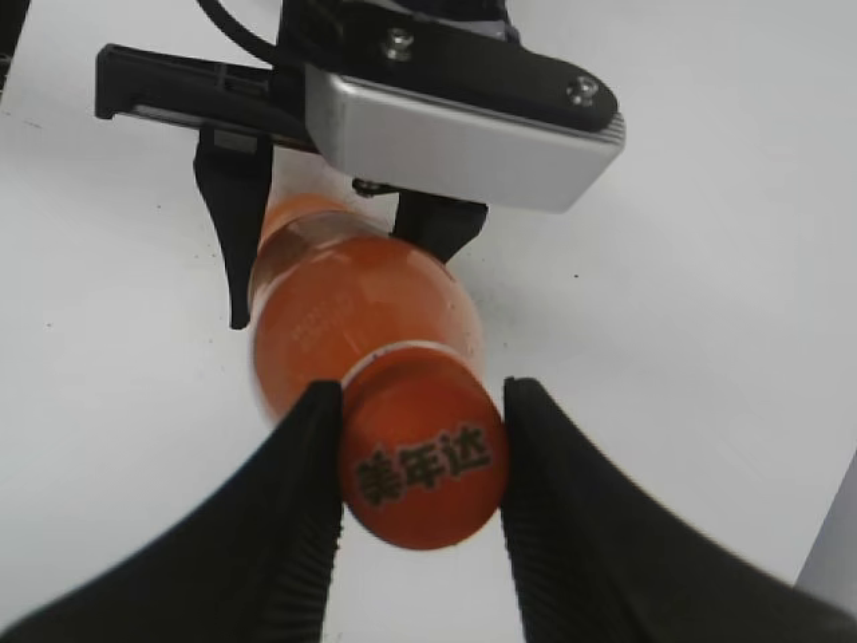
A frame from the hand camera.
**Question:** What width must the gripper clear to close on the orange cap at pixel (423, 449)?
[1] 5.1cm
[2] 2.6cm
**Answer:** [2] 2.6cm

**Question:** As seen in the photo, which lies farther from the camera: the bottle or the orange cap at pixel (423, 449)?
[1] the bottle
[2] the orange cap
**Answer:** [1] the bottle

